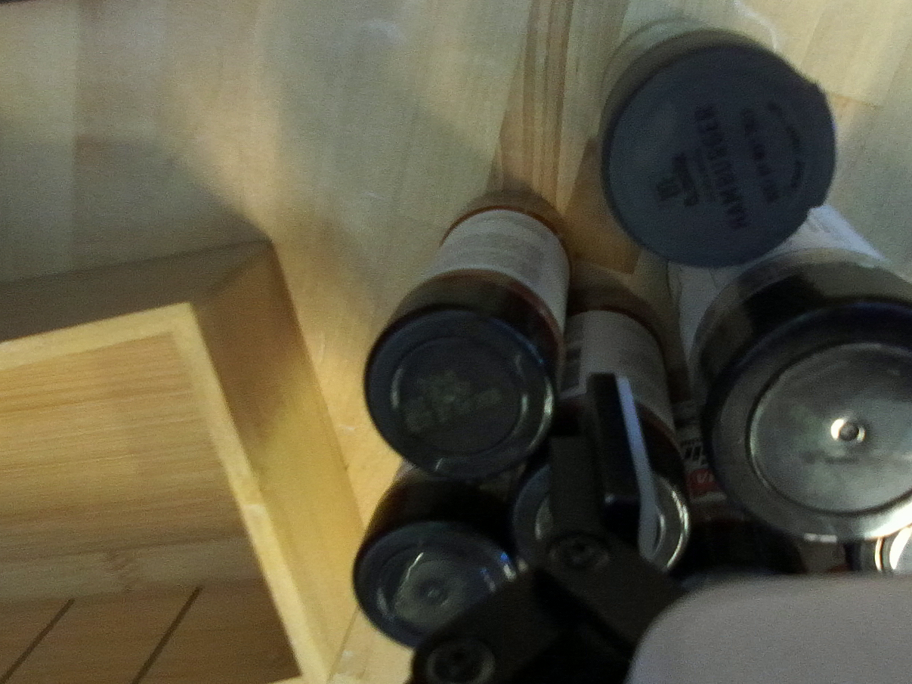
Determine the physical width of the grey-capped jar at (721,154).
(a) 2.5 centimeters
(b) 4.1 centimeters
b
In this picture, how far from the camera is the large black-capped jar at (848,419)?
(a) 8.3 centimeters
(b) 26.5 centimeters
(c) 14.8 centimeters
c
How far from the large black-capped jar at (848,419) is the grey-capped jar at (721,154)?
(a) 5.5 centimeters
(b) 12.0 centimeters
a
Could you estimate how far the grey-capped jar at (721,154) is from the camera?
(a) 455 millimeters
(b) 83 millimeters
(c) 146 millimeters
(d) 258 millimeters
c
